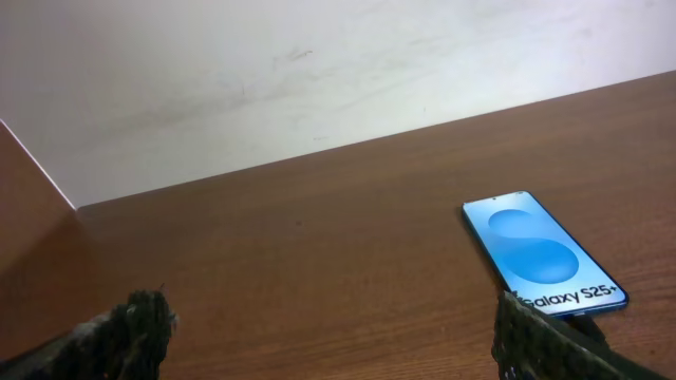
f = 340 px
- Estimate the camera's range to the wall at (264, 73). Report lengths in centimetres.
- Roughly 56.0 cm.
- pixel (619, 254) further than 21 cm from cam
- Yes.
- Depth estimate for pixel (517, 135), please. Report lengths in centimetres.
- Roughly 50.9 cm.
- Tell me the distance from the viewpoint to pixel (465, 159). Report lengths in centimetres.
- Roughly 48.5 cm.
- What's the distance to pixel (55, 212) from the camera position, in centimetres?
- Roughly 64.1 cm.
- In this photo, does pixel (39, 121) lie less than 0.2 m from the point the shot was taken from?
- No.
